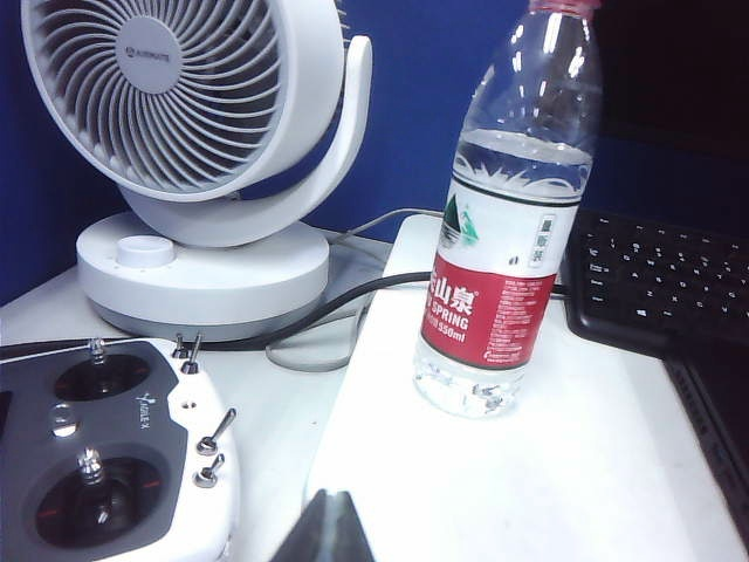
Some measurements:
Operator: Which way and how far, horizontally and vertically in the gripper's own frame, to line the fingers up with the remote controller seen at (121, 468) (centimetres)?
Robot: 10.5cm left and 10.2cm down
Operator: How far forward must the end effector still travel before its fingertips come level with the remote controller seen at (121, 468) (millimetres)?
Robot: 96mm
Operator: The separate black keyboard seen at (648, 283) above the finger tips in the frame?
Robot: yes
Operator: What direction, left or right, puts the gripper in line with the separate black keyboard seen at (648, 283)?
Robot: right
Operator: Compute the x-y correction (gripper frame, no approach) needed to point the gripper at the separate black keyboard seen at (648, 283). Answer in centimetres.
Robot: 21.5cm right and 12.6cm down
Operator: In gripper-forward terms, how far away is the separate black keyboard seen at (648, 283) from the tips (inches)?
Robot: 12.0in
